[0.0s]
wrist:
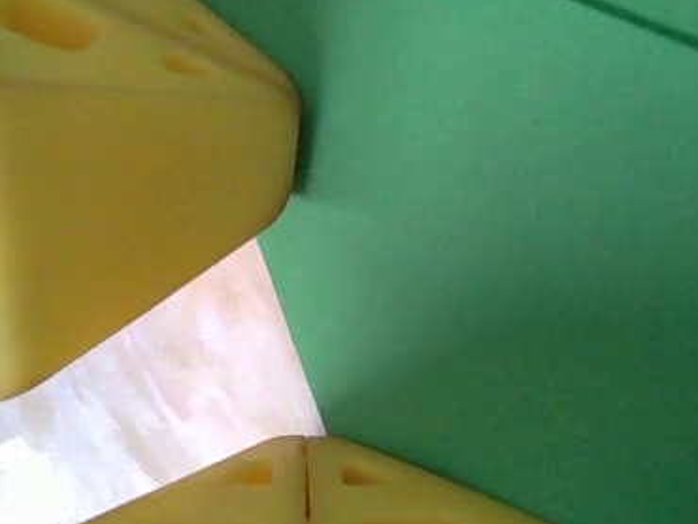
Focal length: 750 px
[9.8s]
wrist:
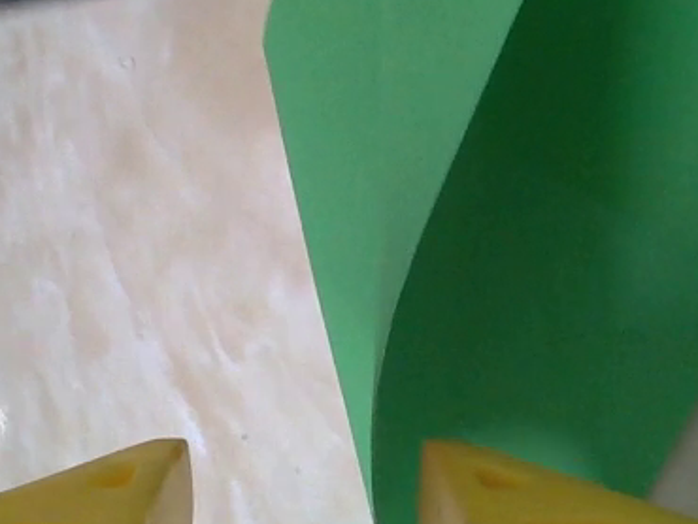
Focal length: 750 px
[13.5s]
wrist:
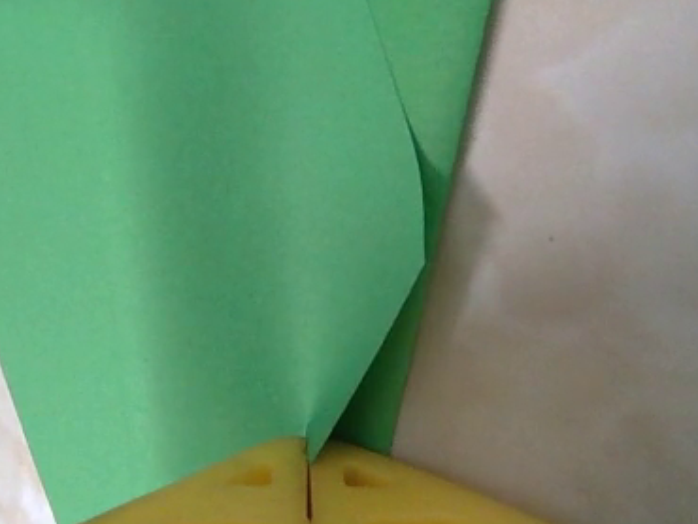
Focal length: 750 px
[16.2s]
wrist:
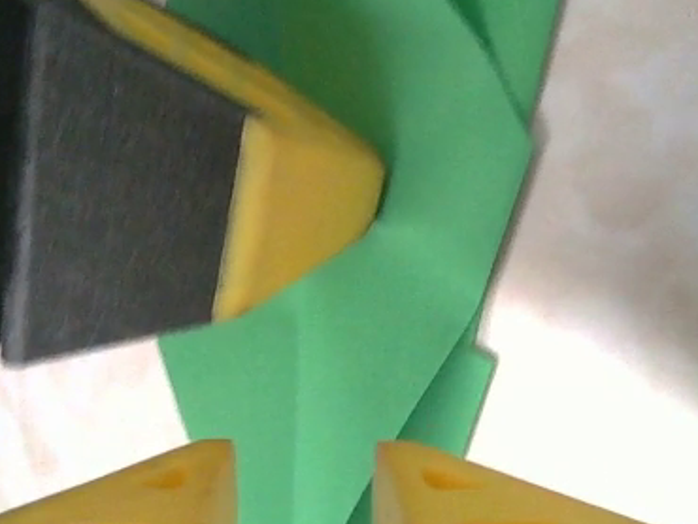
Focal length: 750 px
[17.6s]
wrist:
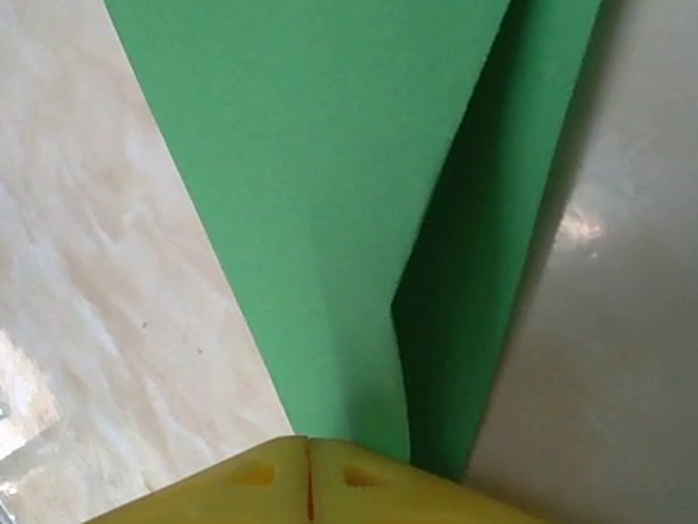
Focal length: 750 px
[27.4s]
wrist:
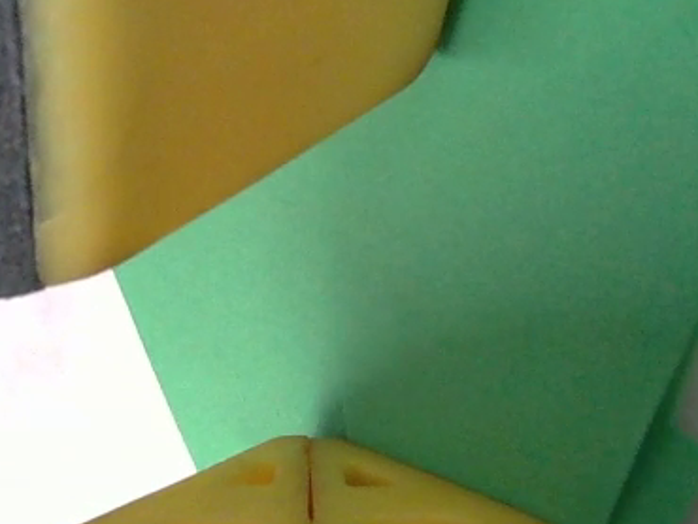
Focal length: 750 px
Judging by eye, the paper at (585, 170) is 6.3 cm from the camera.
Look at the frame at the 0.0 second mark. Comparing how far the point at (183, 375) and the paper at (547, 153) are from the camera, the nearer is the paper at (547, 153).
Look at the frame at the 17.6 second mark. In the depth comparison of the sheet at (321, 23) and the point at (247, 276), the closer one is the sheet at (321, 23).
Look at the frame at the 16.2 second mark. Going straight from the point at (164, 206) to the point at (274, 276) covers 2.4 cm.
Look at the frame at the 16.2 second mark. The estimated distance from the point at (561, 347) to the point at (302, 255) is 4.6 cm.
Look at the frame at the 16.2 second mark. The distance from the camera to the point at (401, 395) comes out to 14.6 cm.
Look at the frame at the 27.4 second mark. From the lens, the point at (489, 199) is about 6.9 cm away.
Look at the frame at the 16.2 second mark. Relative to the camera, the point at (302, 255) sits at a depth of 12.9 cm.
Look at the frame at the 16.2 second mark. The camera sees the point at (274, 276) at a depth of 12.5 cm.
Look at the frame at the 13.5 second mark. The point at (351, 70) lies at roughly 7.8 cm from the camera.
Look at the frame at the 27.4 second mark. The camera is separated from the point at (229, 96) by 4.7 cm.
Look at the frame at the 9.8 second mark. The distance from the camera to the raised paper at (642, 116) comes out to 9.4 cm.
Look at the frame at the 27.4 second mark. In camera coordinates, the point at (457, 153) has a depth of 7.0 cm.
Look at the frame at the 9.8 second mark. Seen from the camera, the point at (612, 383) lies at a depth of 10.1 cm.
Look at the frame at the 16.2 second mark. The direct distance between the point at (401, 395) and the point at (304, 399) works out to 2.5 cm.
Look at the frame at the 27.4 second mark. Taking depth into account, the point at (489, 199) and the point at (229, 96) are 3.1 cm apart.
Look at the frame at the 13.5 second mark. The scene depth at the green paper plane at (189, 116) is 9.3 cm.
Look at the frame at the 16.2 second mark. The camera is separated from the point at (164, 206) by 11.0 cm.
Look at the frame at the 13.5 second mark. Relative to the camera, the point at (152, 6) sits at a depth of 9.3 cm.
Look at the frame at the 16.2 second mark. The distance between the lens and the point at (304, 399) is 16.1 cm.
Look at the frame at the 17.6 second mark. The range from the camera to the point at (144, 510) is 7.4 cm.
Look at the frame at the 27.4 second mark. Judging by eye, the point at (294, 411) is 9.5 cm from the camera.
